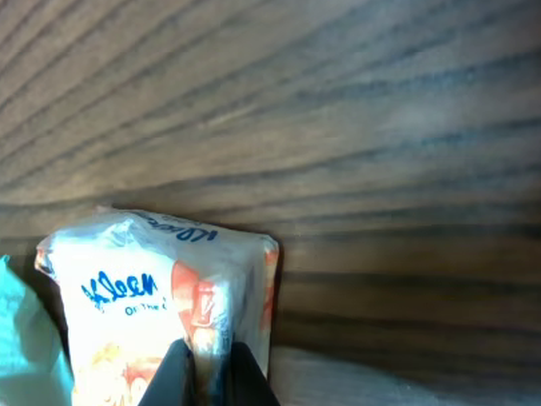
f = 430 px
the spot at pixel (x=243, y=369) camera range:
77mm
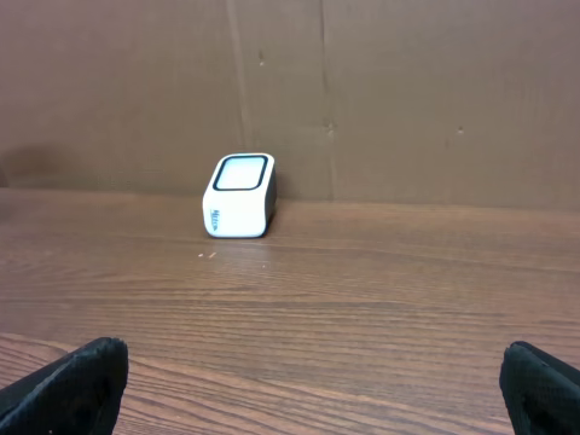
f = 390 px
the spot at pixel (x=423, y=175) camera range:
597mm
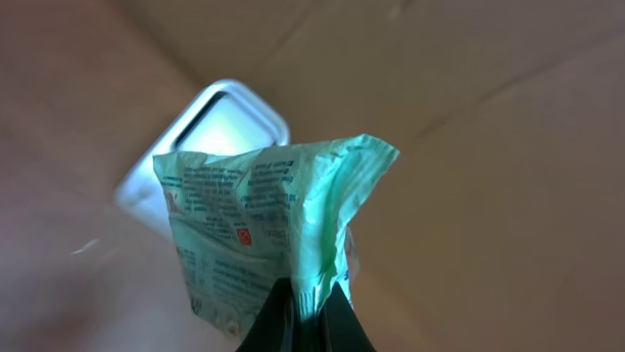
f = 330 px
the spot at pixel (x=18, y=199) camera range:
238mm
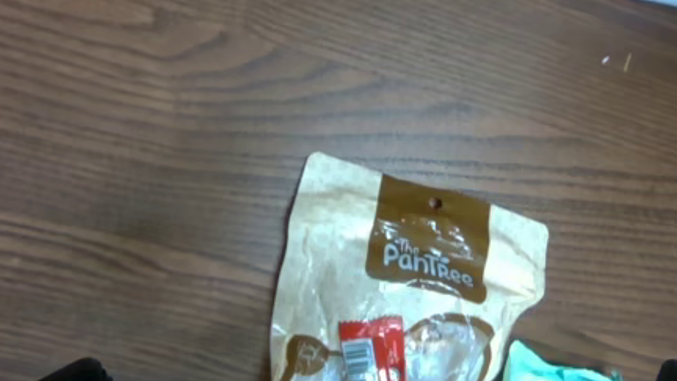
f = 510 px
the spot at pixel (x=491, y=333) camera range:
275mm
